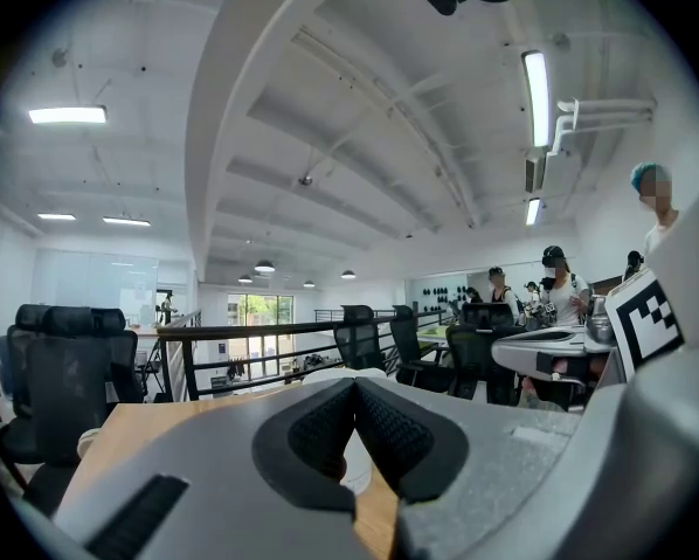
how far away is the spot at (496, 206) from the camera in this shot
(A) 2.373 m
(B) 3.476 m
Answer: (B) 3.476 m
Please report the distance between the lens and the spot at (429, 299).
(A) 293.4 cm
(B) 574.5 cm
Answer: (B) 574.5 cm
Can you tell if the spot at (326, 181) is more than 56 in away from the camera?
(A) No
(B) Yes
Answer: (B) Yes
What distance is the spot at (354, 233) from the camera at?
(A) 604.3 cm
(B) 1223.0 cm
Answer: (A) 604.3 cm
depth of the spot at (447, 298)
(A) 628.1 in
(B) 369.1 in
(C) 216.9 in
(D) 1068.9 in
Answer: (C) 216.9 in
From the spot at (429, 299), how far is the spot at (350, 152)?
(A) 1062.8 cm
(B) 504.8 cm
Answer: (B) 504.8 cm
